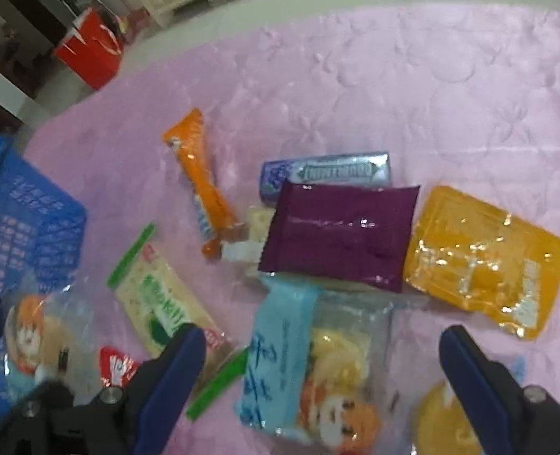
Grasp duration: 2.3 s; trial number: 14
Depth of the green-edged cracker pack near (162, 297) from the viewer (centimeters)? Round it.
21 cm, roughly.
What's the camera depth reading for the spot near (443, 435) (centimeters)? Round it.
Around 11 cm.
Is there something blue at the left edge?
Yes, there is.
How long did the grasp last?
The grasp lasted 2.3 s.
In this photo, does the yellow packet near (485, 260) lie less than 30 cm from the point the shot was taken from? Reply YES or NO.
YES
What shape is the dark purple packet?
The dark purple packet is roughly rectangular.
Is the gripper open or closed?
It is open.
